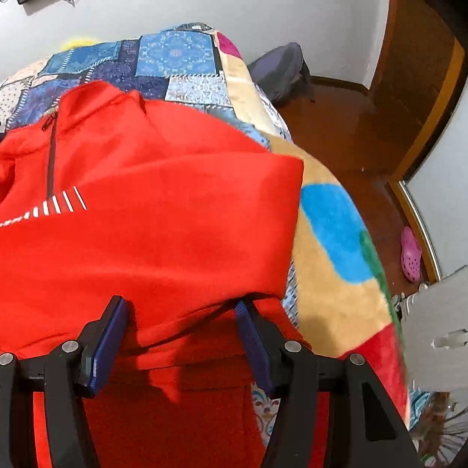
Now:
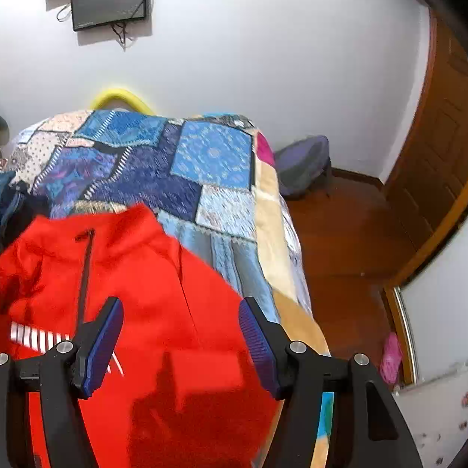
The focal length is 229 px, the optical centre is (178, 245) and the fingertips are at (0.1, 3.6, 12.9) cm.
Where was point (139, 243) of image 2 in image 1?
[102, 104]
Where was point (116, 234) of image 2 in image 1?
[77, 102]
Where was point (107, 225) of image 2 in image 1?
[68, 99]
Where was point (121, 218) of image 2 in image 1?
[81, 90]
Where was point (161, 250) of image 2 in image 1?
[127, 105]
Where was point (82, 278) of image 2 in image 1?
[49, 152]
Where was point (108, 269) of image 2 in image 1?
[74, 134]
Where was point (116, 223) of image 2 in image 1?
[77, 94]
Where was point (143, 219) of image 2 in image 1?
[104, 87]
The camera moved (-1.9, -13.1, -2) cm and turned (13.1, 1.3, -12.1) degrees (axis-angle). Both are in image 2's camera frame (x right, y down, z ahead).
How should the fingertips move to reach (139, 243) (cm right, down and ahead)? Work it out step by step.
In image 1: (102, 104)
Lens distortion: too large to triangulate
Estimated depth ≈ 28.8 cm
Right of the camera ≈ -5.1 cm
Down from the camera ≈ -0.3 cm
Offset = (right, down, depth) - fingertips = (-5.1, -0.3, 28.8) - (0.1, 3.6, 12.9) = (-5.2, -3.9, 15.9) cm
If I closed now, would that point be between the fingertips? no
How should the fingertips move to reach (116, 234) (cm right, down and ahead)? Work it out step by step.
In image 1: (77, 102)
Lens distortion: too large to triangulate
Estimated depth ≈ 28.8 cm
Right of the camera ≈ -8.1 cm
Down from the camera ≈ -1.4 cm
Offset = (right, down, depth) - fingertips = (-8.1, -1.4, 28.8) - (0.1, 3.6, 12.9) = (-8.2, -5.0, 15.9) cm
If I closed now, would that point be between the fingertips? no
